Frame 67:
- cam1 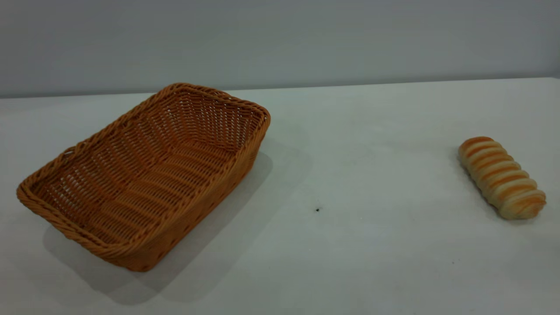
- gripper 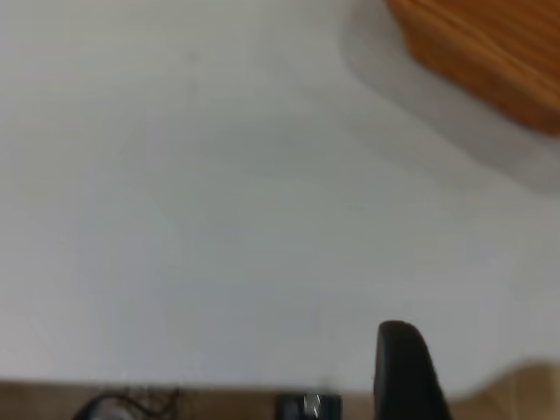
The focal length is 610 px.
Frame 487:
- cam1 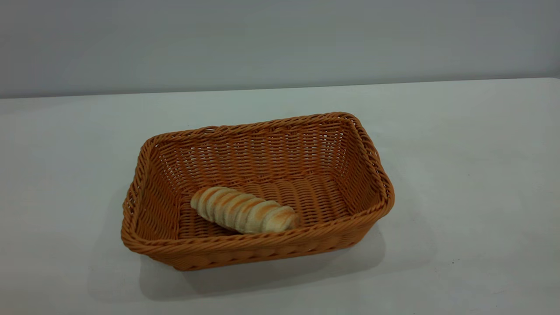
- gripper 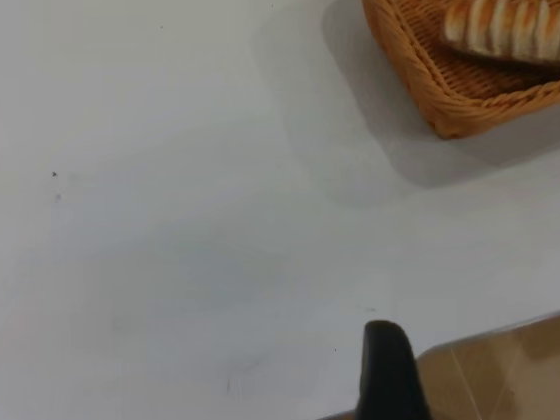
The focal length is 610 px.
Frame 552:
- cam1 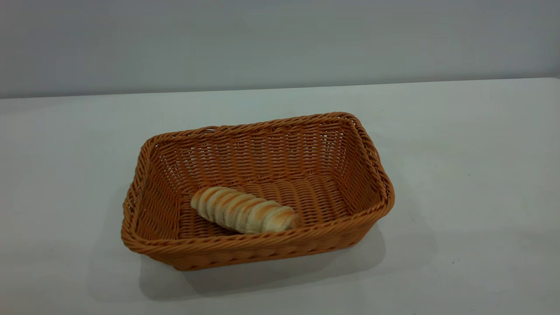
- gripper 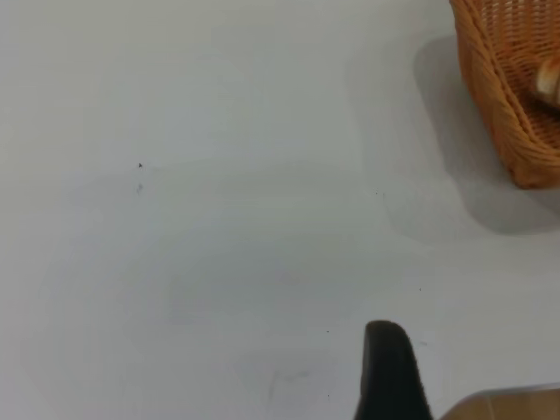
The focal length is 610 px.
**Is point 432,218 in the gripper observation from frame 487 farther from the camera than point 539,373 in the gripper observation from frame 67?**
yes

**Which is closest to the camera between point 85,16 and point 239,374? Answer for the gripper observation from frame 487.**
point 239,374

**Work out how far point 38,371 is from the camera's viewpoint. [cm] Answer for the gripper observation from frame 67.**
41 cm

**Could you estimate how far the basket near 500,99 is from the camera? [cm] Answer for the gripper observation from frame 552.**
41 cm

